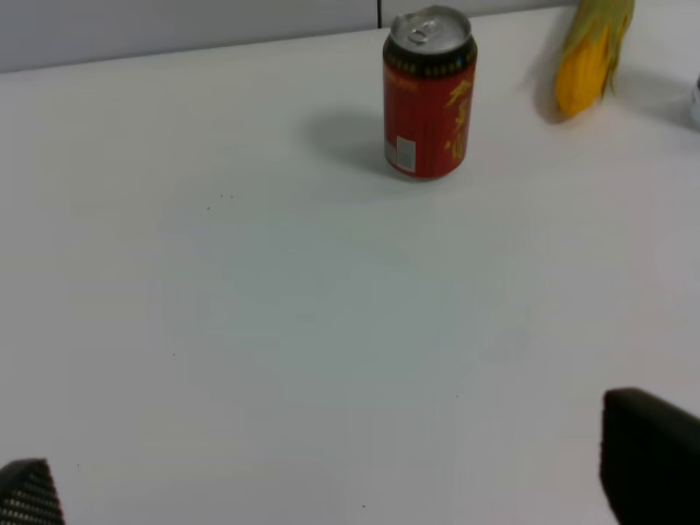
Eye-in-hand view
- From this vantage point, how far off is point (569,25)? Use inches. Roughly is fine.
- roughly 25 inches
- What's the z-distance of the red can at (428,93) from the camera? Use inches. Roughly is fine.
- roughly 17 inches
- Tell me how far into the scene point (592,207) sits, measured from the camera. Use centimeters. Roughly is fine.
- roughly 48 centimeters
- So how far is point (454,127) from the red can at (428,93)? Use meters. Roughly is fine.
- roughly 0.04 meters
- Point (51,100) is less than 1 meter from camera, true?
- yep
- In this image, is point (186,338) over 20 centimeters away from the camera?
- yep
